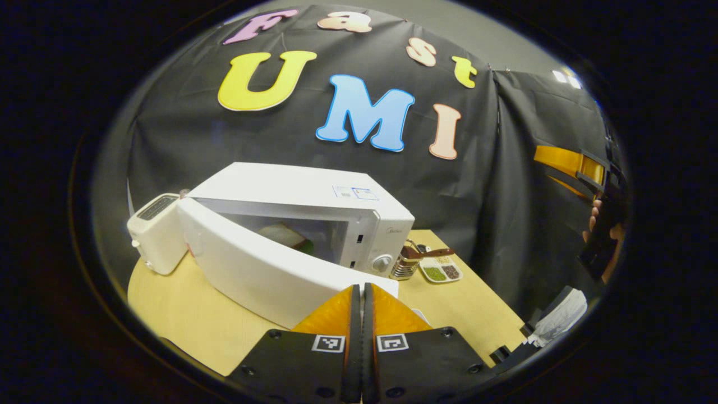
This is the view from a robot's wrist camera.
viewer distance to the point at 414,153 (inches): 28
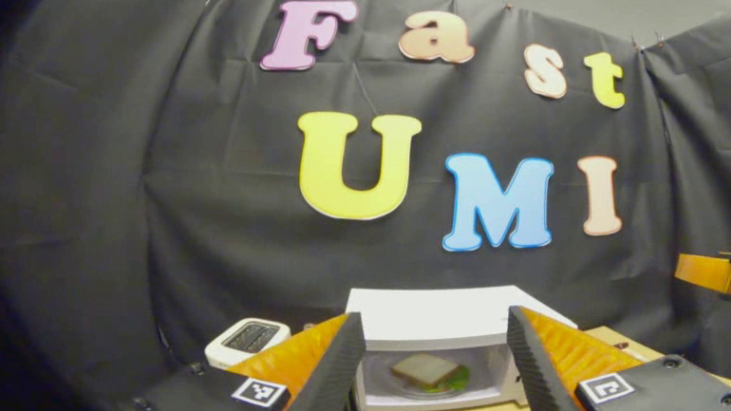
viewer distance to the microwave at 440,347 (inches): 18
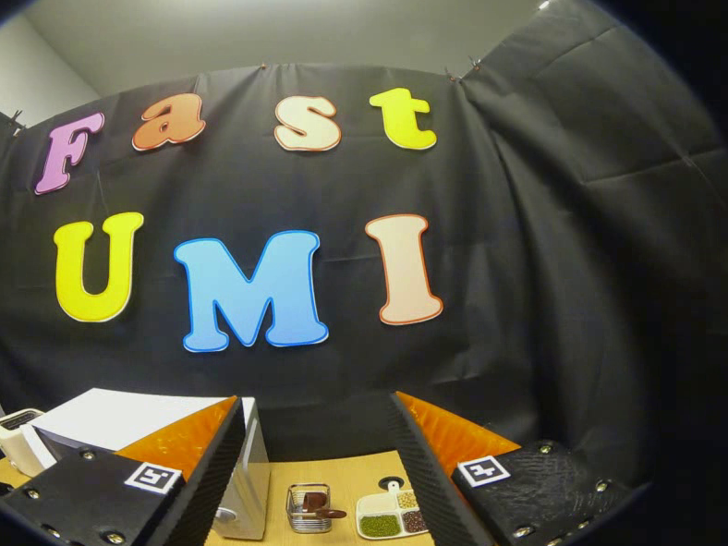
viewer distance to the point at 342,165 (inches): 29
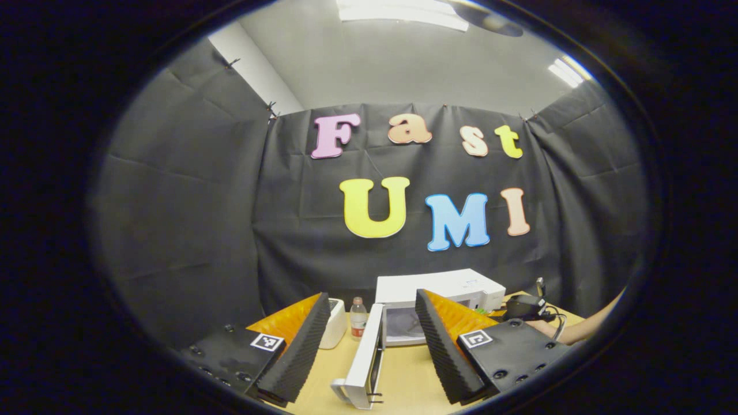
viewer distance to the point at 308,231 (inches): 35
